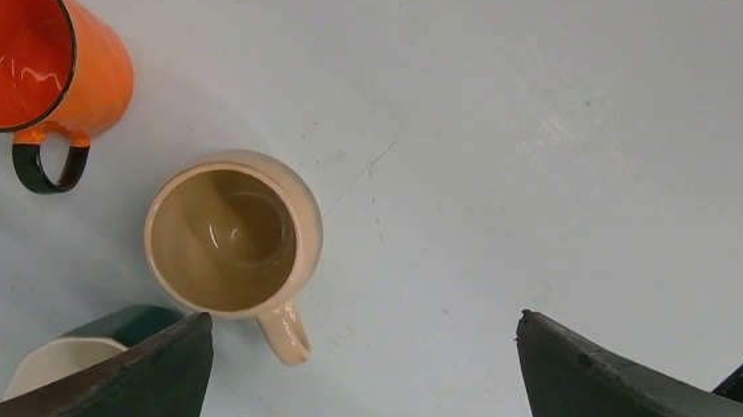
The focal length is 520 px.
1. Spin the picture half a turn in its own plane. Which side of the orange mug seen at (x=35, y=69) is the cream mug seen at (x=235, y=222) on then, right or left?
left
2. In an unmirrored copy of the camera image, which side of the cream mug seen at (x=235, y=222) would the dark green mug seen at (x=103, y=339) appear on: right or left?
left
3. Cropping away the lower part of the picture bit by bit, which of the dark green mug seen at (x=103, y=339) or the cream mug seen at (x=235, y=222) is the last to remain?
the cream mug
